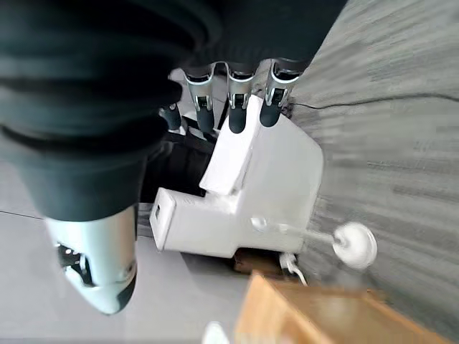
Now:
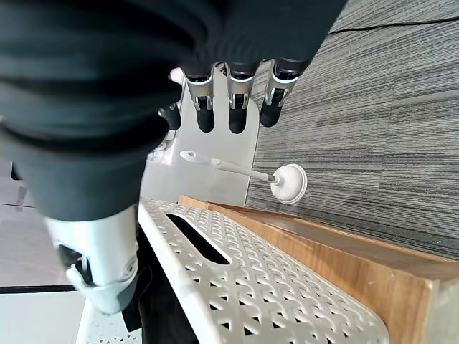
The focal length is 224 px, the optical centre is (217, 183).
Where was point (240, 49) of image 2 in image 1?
on the gripper
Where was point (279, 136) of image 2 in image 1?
[348, 192]
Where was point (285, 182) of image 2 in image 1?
[351, 245]
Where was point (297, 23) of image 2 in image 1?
on the gripper
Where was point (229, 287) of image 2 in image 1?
out of view
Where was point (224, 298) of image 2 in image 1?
out of view
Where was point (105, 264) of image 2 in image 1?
on the gripper
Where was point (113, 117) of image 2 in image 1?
on the gripper
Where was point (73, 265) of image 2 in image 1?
on the gripper
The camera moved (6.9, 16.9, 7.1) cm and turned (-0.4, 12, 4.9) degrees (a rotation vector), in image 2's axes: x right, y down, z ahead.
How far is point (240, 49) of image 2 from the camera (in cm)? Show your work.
In image 1: it moves with the camera, so can't triangulate
Depth by eye ≈ 8.0 cm
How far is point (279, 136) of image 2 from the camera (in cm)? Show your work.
In image 1: (348, 192)
Lens distortion: small
With the camera's turn undone = (348, 192) rotated by (0.4, -12, -4.9) degrees = (291, 181)
Shift in y = 181 - 136 = 45 px
Pixels from centre = 181 - 183 = -2 px
Depth = (focal length × move down - pixels from centre × move ahead) / shift = (224 × 16.9 - (-2) × 7.1) / 45 = (3785.6 - (-14.2)) / 45 = 3799.8 / 45 = 84.4 cm
